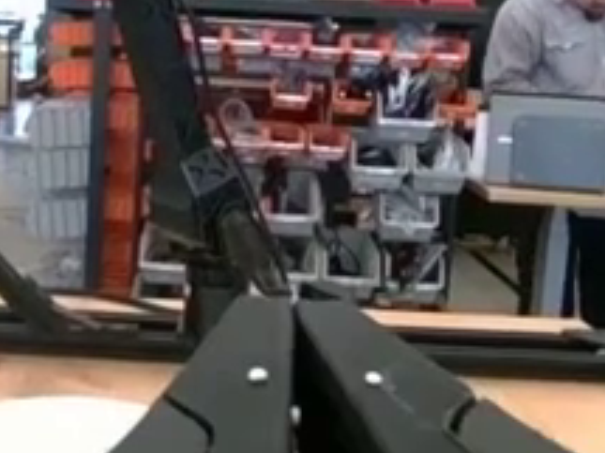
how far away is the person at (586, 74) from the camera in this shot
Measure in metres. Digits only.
2.41

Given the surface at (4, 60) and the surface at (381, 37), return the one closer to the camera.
surface at (381, 37)

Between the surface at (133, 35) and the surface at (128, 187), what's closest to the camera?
surface at (133, 35)

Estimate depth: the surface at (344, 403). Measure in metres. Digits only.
0.08

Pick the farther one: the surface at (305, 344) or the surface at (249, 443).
surface at (305, 344)

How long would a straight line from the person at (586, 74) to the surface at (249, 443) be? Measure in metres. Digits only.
2.48

